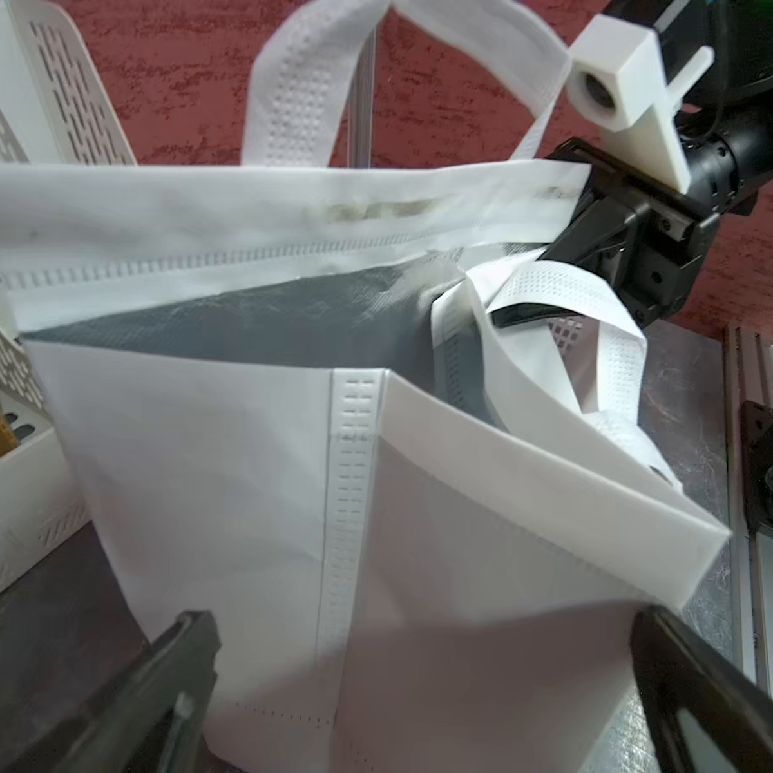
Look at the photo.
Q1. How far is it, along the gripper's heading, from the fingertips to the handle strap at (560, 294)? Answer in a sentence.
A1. I'd say 5.5 inches.

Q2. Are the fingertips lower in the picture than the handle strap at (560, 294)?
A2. Yes.

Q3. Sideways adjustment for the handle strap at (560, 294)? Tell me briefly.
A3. Just about 2.5 inches right.

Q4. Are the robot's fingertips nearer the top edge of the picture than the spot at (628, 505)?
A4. No.

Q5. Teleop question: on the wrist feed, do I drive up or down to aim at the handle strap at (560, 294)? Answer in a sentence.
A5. That's a move up.

